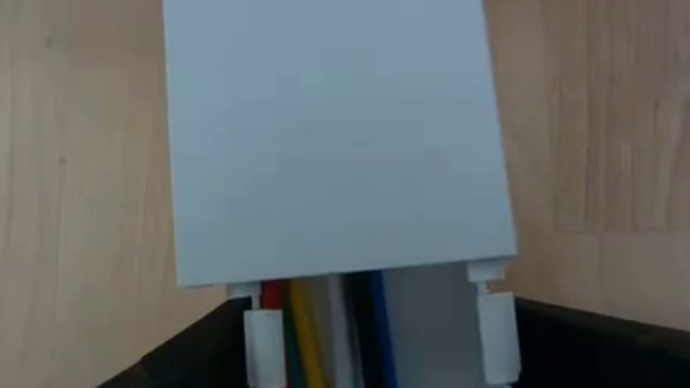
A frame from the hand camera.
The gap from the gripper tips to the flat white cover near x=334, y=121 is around 5cm.
